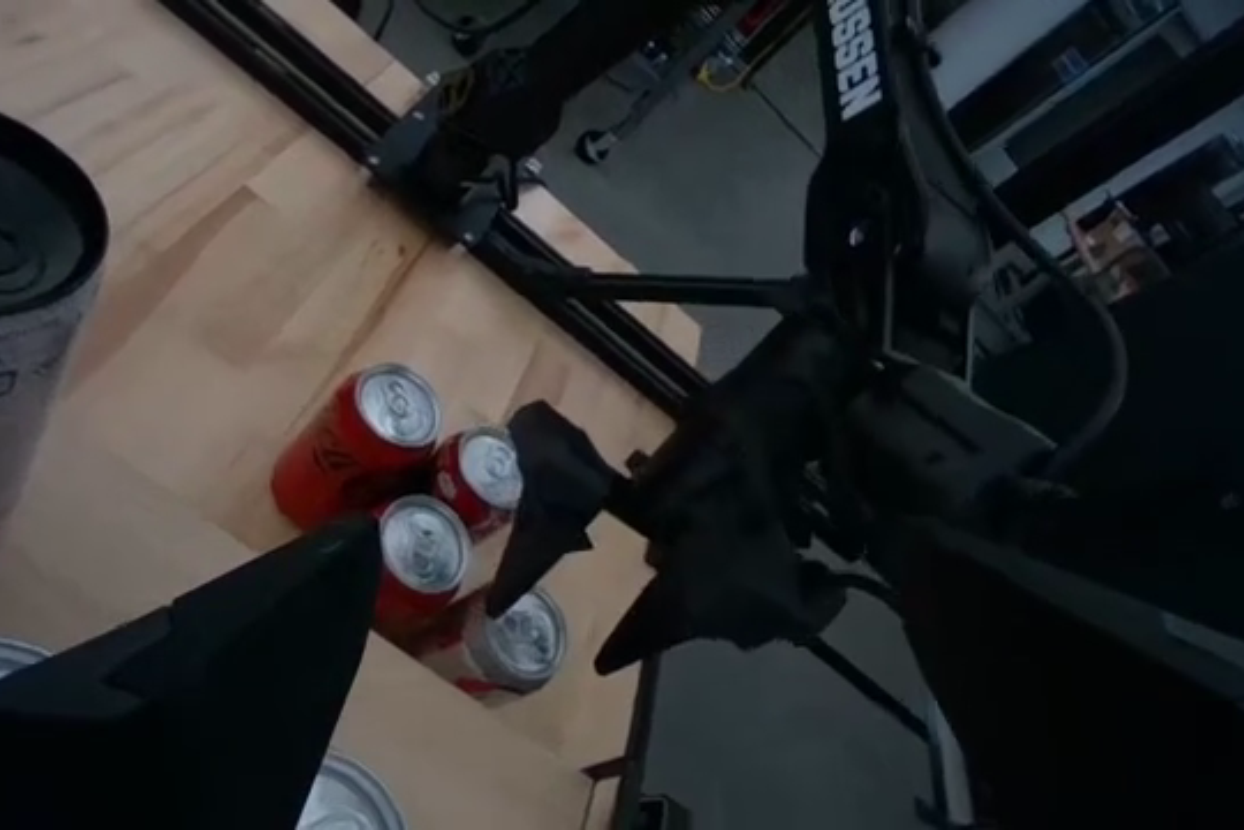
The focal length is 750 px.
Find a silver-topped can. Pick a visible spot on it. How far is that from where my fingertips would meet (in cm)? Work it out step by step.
Where the fingertips would meet: pixel (642, 552), depth ≈ 11.0 cm
Silver-topped can: pixel (501, 655), depth ≈ 38.1 cm
Ahead = object depth - fingertip depth = 38.1 - 11.0 = 27.1 cm
Right of the fingertips ≈ -4.7 cm
Down from the fingertips ≈ 10.1 cm
Straight-line distance = √(ahead² + right² + down²) = √(27.1² + (-4.7)² + 10.1²) = 29.3 cm
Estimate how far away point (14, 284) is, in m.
0.144
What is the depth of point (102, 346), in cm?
45.6
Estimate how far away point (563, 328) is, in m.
0.767
